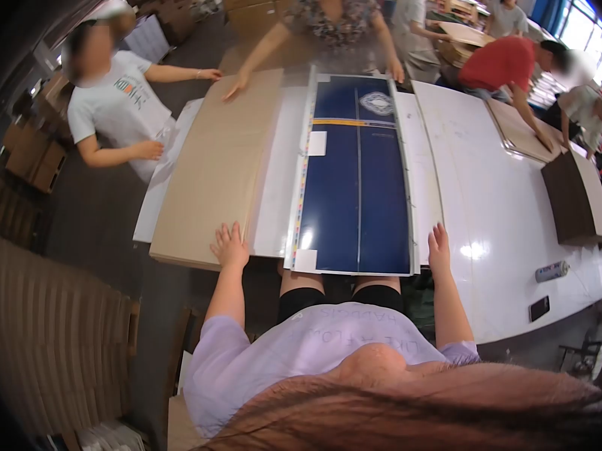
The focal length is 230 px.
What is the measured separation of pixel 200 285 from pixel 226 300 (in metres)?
0.908

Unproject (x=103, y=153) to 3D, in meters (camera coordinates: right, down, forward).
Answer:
(-0.868, -0.308, 0.692)

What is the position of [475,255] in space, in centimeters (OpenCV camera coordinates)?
(59.4, 10.5, 61.6)

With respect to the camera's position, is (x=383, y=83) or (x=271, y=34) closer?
(x=271, y=34)

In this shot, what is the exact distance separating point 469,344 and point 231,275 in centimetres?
57.2

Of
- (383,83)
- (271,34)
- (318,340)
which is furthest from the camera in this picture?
(383,83)

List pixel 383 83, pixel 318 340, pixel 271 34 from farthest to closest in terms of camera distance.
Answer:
1. pixel 383 83
2. pixel 271 34
3. pixel 318 340

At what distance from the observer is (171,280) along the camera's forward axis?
1331 millimetres

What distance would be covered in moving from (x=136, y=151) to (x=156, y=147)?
9.8 centimetres

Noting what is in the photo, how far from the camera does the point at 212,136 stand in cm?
82.1

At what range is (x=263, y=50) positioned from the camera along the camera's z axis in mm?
822

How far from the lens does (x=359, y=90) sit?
91.0 cm

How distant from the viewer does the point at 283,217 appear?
0.753 metres

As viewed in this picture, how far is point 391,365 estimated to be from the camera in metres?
0.090

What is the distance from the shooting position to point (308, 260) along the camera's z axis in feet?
2.258

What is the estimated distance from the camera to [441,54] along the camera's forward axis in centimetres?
131.8

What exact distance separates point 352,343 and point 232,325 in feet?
0.910

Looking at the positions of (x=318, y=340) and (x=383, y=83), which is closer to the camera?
(x=318, y=340)

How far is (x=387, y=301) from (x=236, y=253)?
2.877 feet

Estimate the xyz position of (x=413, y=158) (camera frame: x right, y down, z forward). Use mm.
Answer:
(421, -253, 765)

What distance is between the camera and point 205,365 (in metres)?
0.260

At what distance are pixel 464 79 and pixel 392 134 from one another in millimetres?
798
